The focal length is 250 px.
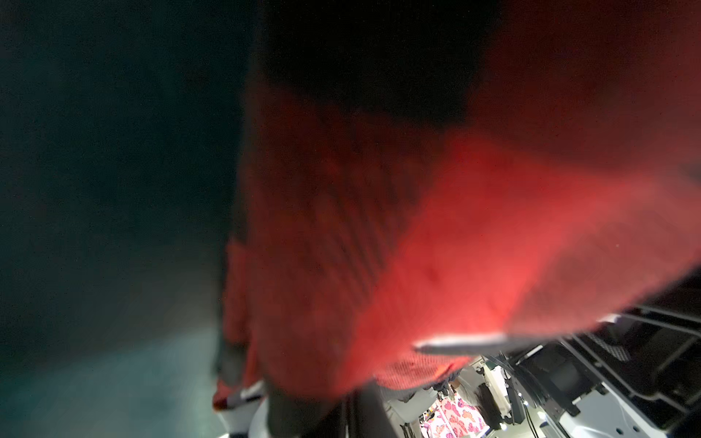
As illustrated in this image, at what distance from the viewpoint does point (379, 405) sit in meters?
0.064

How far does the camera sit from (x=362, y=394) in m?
0.068
